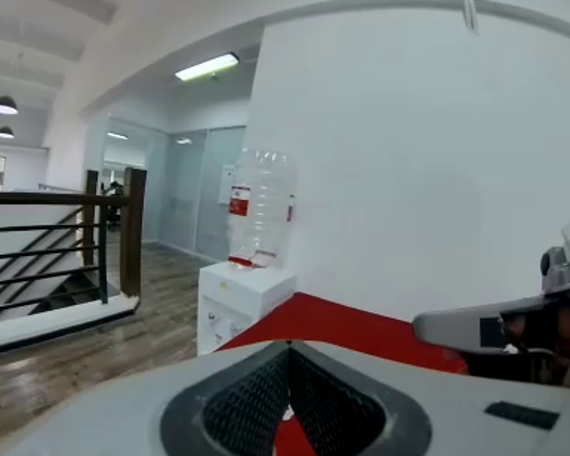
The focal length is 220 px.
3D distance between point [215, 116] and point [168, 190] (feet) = 6.0
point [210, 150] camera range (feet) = 12.4
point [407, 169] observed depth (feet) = 2.5
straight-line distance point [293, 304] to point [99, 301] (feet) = 6.4
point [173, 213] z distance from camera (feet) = 13.9
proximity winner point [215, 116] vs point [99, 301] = point [99, 301]
